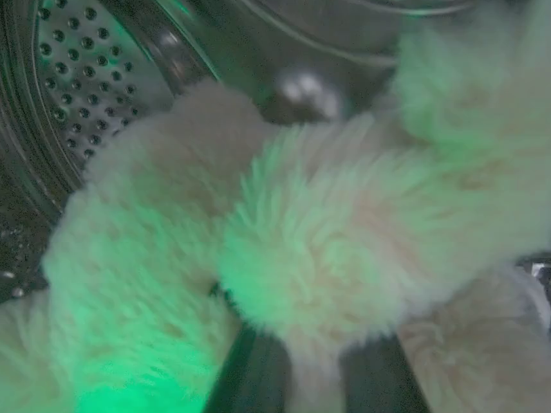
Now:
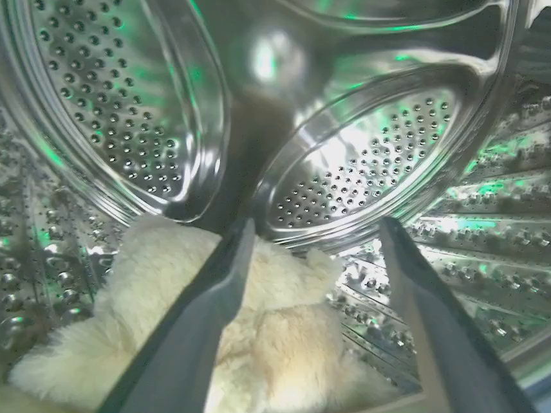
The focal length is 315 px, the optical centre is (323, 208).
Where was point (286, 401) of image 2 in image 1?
out of view
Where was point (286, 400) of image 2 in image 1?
out of view
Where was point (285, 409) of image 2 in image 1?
out of view
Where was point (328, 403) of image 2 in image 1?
out of view
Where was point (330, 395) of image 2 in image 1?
out of view
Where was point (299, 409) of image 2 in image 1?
out of view
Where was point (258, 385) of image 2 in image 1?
out of view
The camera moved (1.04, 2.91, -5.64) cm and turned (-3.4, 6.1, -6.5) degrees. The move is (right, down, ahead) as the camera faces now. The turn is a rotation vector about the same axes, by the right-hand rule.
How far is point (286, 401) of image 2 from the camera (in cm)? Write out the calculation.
Same point in image 1: out of view, so can't triangulate
Depth by eye ≈ 20.3 cm
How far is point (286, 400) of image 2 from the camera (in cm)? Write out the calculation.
Same point in image 1: out of view, so can't triangulate
Depth by eye ≈ 20.3 cm
